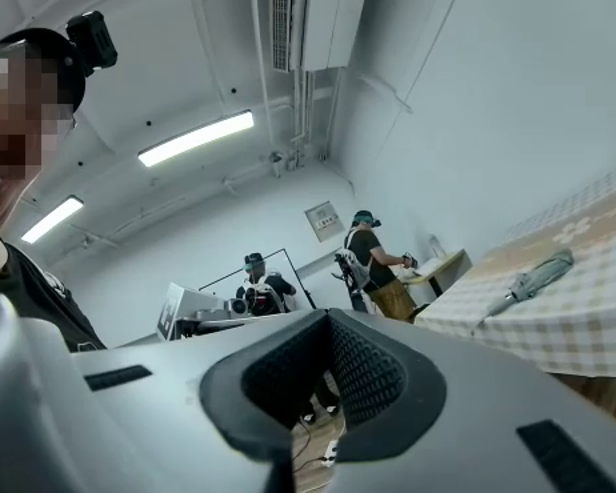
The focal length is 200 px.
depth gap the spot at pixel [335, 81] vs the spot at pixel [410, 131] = 0.4 m
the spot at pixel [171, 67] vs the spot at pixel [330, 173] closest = the spot at pixel [171, 67]
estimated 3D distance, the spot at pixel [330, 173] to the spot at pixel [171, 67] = 2.7 m
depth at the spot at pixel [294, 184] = 3.2 m
